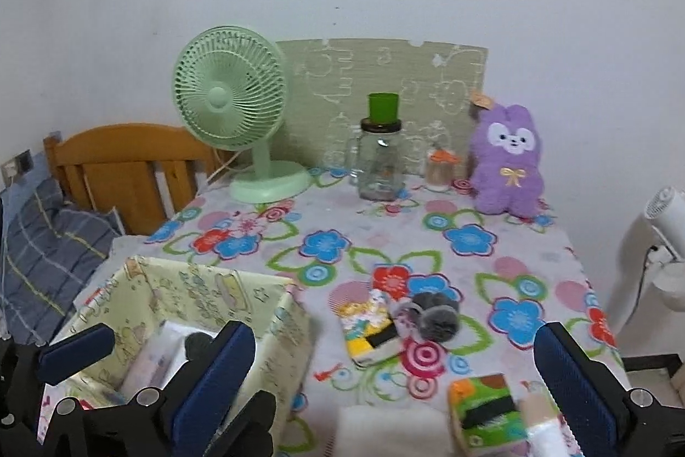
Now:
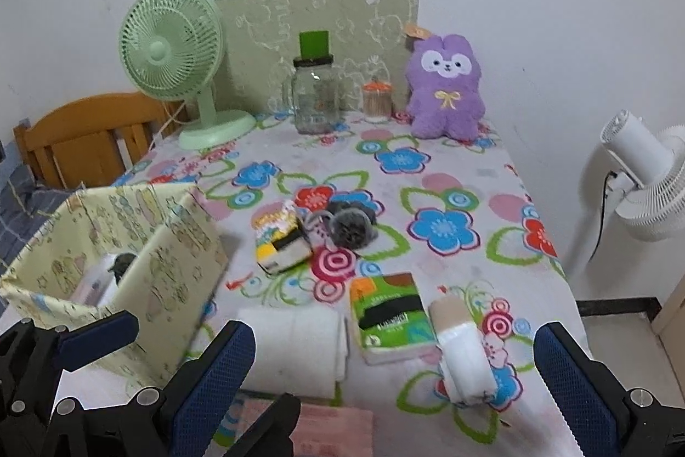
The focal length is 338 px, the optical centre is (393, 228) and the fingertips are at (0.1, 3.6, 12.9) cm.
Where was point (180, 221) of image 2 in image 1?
[284, 326]
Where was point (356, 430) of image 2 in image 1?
out of view
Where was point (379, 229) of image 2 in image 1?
[462, 320]
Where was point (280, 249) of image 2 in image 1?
[376, 346]
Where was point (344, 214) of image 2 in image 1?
[436, 312]
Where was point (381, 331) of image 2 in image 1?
[482, 431]
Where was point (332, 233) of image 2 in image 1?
[420, 327]
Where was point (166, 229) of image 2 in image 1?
[273, 338]
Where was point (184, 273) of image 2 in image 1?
[284, 375]
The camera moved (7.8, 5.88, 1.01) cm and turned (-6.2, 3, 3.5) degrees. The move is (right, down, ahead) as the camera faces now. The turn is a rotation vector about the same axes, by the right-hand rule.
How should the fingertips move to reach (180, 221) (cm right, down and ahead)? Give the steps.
Same point in image 1: (284, 326)
Lens distortion: too large to triangulate
Depth ~ 23.3 cm
Right of the camera ~ -17.1 cm
Down from the camera ~ -0.6 cm
From the fingertips = (right, down, depth) - fingertips = (-17.1, -0.6, 23.3) - (0.1, 3.6, 12.9) = (-17.2, -4.2, 10.4) cm
Between the fingers? no
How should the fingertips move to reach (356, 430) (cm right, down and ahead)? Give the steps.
Same point in image 1: out of view, so can't triangulate
Depth ~ 19.3 cm
Right of the camera ~ -2.4 cm
Down from the camera ~ 13.3 cm
From the fingertips = (right, down, depth) - fingertips = (-2.4, 13.3, 19.3) - (0.1, 3.6, 12.9) = (-2.5, 9.7, 6.4) cm
Between the fingers? no
